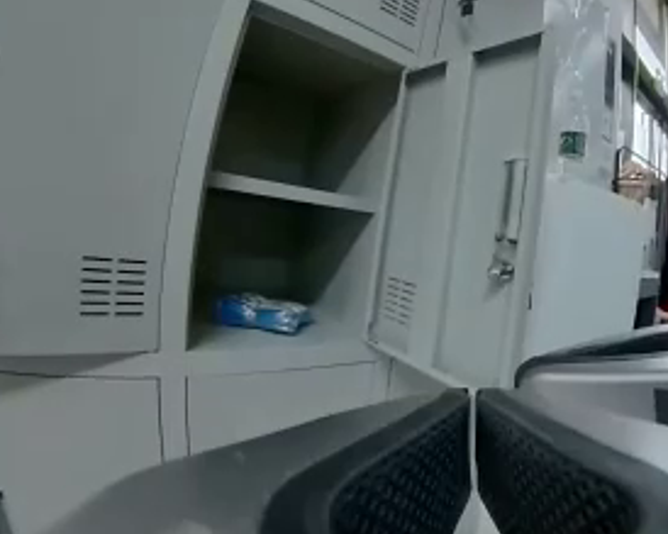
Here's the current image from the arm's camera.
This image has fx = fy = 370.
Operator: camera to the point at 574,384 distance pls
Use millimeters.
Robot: 108 millimeters
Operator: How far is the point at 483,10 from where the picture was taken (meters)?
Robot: 0.541 meters
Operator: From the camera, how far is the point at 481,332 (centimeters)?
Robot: 38.1 centimeters
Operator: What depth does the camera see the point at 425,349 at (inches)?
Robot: 17.3 inches
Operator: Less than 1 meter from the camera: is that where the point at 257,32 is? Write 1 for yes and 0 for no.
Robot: 1
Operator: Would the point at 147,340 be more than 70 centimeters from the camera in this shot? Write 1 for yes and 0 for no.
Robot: 0
